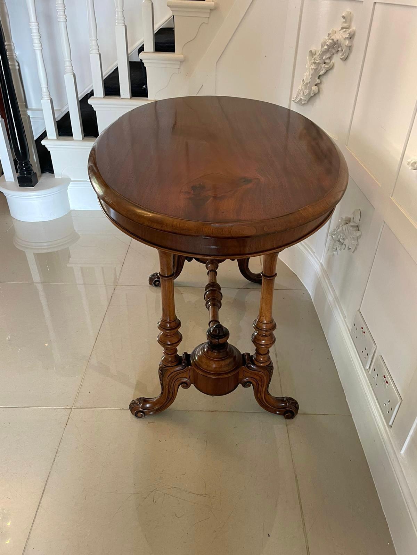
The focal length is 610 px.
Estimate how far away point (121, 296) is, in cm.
191.3
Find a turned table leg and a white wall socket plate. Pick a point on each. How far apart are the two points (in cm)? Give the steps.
Turned table leg: at (169, 346), depth: about 138.0 cm
White wall socket plate: at (385, 390), depth: about 134.9 cm
Gap across the image: about 49.1 cm
Depth gap = 138.0 - 134.9 = 3.1 cm
Straight-line distance = sqrt(gap across the image^2 + depth gap^2) = sqrt(49.1^2 + 3.1^2) = 49.2 cm
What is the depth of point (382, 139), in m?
1.36
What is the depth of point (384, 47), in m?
1.33
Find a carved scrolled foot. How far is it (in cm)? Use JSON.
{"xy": [166, 390], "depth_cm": 146.4}
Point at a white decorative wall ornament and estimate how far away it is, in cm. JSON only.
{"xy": [325, 58], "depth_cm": 158.2}
